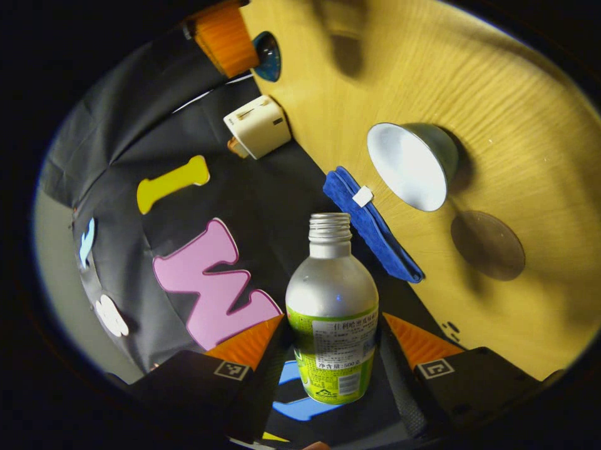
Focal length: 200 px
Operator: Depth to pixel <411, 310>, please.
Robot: Pixel <411, 310> lies at roughly 456 millimetres from the camera.
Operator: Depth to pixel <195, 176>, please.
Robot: Pixel <195, 176> lies at roughly 697 millimetres from the camera.
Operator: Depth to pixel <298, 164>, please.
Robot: Pixel <298, 164> lies at roughly 645 millimetres from the camera.
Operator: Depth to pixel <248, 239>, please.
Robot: Pixel <248, 239> lies at roughly 567 millimetres from the camera.
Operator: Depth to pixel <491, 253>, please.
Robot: Pixel <491, 253> lies at roughly 143 millimetres from the camera.
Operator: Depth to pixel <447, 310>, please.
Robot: Pixel <447, 310> lies at roughly 326 millimetres from the camera.
